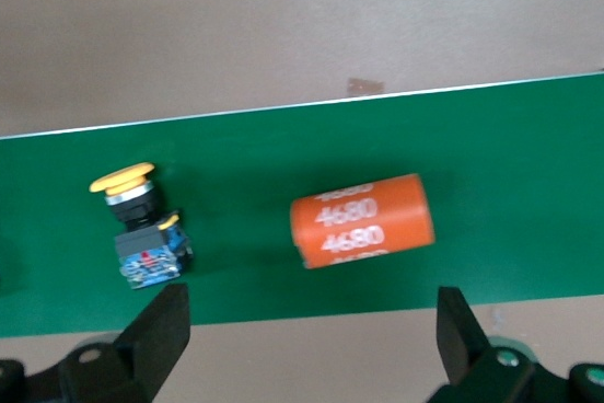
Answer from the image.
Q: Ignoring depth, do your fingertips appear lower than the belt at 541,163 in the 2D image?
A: yes
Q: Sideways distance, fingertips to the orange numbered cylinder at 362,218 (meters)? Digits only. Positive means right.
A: 0.020
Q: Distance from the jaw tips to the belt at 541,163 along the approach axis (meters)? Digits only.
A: 0.115
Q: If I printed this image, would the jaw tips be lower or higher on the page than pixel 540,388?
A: higher
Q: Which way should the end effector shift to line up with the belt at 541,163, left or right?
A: right
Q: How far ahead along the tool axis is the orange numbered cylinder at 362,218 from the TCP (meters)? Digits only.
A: 0.059
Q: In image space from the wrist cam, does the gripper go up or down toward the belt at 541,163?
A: up
